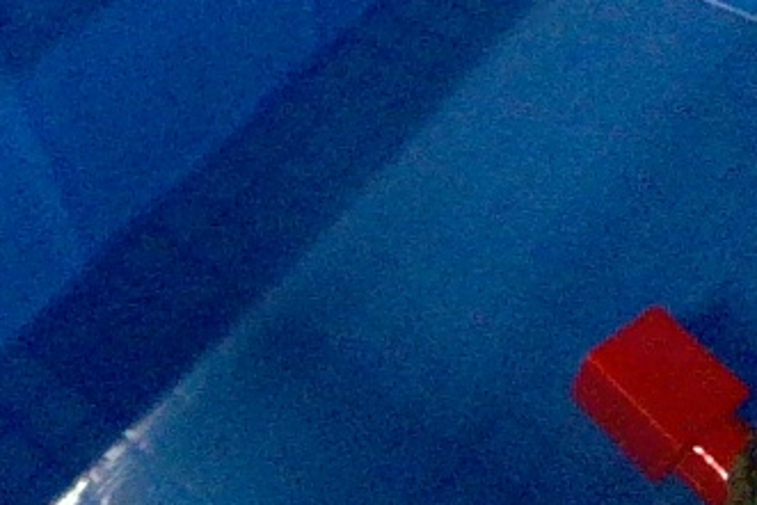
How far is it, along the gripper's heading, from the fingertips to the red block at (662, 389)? Roughly 13.3 cm ahead of the tips.
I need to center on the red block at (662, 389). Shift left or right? Easy: right.
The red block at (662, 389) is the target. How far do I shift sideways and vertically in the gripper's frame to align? Go 11.4 cm right and 12.1 cm down.
